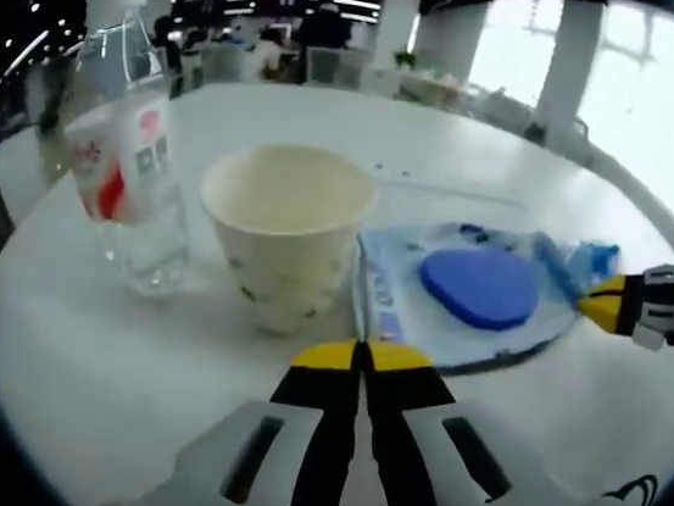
At what distance from the camera does the spot at pixel (x=517, y=363) appear (m)? 0.129m
What is the depth value of the cream paper cup at (x=287, y=238) (m)? 0.080m
From the camera's viewpoint, is the blue tissue packet at (x=575, y=266) closer in than the spot at pixel (x=358, y=20)? Yes
How far is the spot at pixel (x=182, y=133) from me, looking through this camera (m)? 0.320m
